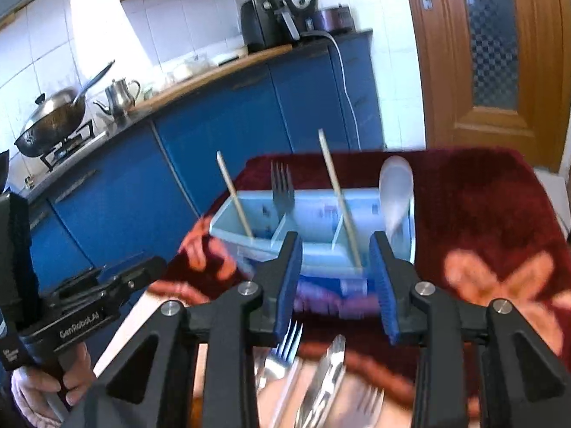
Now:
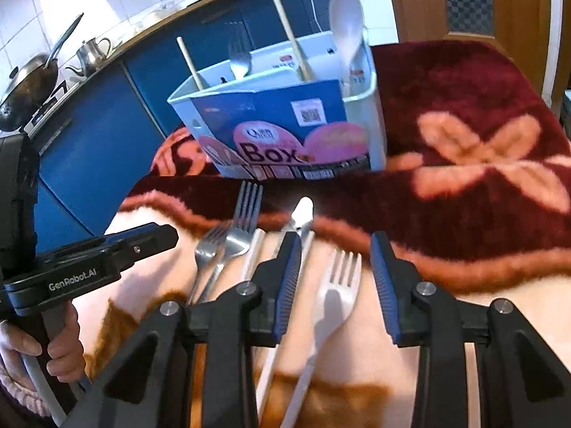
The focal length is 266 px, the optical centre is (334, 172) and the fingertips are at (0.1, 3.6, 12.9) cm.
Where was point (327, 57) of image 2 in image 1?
[371, 216]
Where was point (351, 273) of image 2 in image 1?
[375, 405]
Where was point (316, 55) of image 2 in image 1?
[360, 210]
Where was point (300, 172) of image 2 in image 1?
[335, 310]
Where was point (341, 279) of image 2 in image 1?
[366, 409]
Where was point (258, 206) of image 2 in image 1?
[297, 338]
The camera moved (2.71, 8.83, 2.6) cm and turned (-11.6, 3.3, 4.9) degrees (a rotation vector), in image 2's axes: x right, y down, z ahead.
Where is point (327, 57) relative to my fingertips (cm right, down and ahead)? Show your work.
Same point in image 1: (371, 216)
Lens distortion: too large to triangulate
Depth ≈ 21.9 cm
Right of the camera ≈ -0.6 cm
Down from the camera ≈ -10.1 cm
Offset = (right, down, depth) - fingertips = (-0.6, -10.1, 21.9) - (0.1, 3.6, 12.9) = (-0.7, -13.7, 9.0) cm
Would closing now pinch that exact spot? no
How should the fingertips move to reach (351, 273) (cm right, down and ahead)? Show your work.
Same point in image 1: (375, 405)
Lens distortion: too large to triangulate
Depth ≈ 16.8 cm
Right of the camera ≈ 1.2 cm
Down from the camera ≈ 6.8 cm
Offset = (right, down, depth) - fingertips = (1.2, 6.8, 16.8) - (0.1, 3.6, 12.9) = (1.1, 3.2, 3.9) cm
Would closing now pinch that exact spot? no
